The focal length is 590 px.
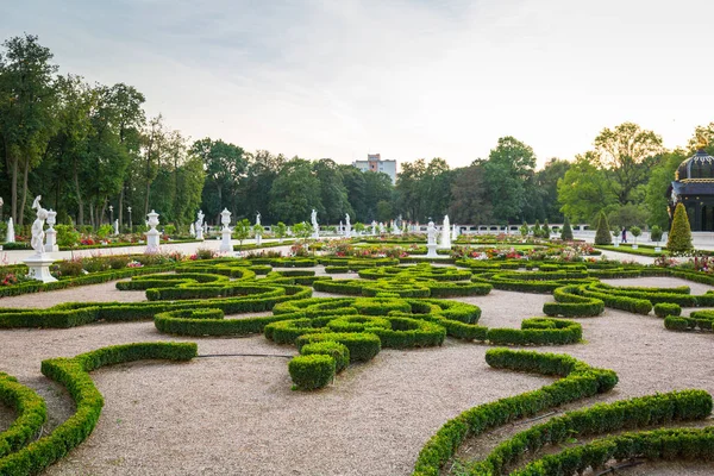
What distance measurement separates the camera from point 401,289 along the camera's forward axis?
9.73 metres

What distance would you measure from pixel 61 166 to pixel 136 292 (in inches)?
1126

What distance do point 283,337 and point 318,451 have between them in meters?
2.84

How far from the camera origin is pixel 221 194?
67750mm

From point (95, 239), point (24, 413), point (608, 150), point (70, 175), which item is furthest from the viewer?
point (608, 150)

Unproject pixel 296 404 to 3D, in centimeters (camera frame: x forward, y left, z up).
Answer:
(454, 46, -127)

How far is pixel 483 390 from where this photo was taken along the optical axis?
4.91 meters

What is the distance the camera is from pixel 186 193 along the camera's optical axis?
47.9 m

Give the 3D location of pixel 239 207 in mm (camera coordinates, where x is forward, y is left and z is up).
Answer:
(68062, 13476, 3489)

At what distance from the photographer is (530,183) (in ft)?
206

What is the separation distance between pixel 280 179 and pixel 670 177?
36.6m

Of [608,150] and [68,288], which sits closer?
[68,288]

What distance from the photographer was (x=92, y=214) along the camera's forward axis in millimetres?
40906

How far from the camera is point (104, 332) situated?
727cm

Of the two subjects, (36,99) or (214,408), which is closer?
(214,408)

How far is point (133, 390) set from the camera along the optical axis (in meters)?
4.87

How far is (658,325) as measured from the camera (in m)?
8.03

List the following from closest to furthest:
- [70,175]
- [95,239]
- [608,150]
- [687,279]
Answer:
1. [687,279]
2. [95,239]
3. [70,175]
4. [608,150]

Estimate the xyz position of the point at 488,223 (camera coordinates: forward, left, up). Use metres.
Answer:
(58.41, -12.97, 1.47)

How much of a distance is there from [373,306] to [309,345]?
2.25m

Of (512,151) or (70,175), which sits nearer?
(70,175)

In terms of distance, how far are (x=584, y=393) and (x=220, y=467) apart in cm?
287

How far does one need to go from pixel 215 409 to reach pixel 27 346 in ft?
10.6
